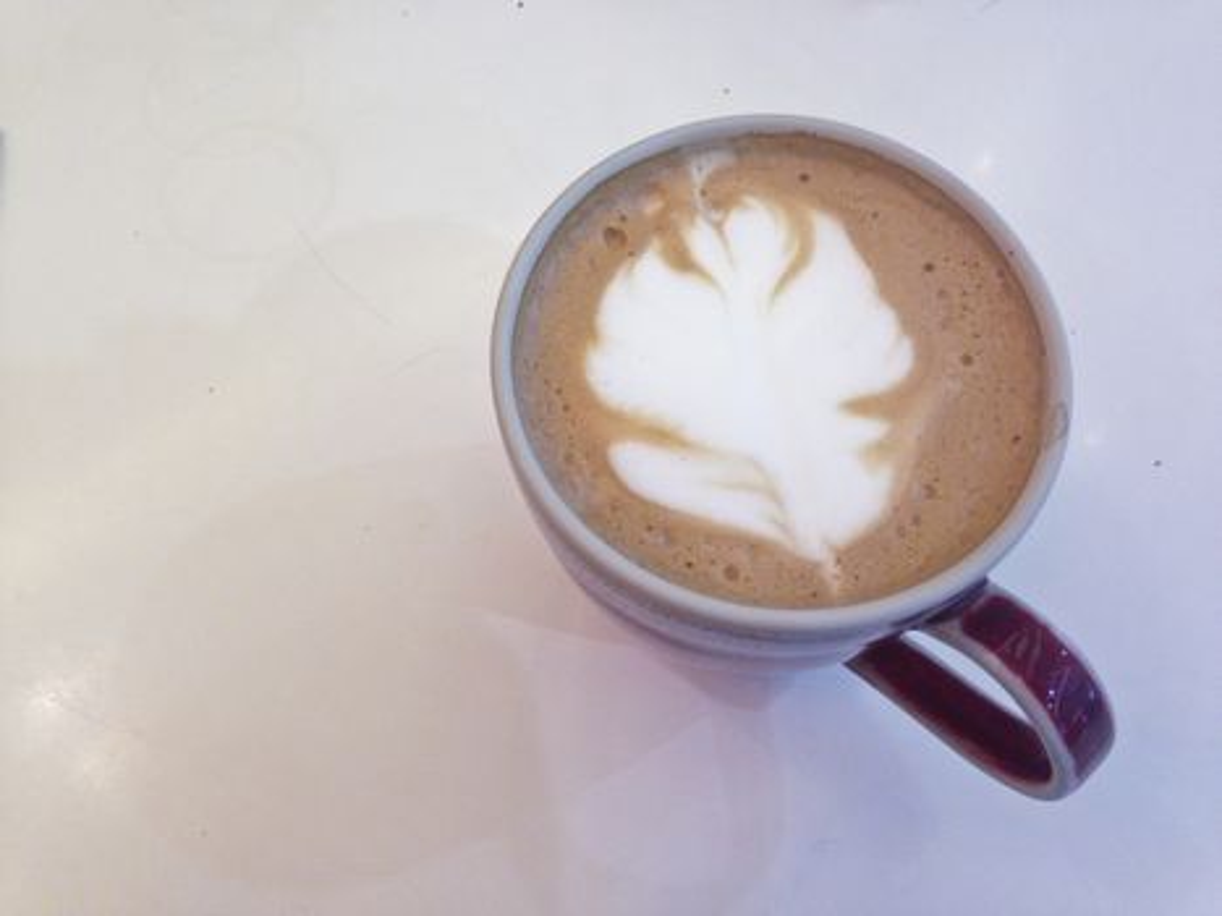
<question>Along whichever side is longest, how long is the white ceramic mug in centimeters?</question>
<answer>12.7</answer>
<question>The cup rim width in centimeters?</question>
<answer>9.3</answer>
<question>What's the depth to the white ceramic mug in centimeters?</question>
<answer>27.2</answer>
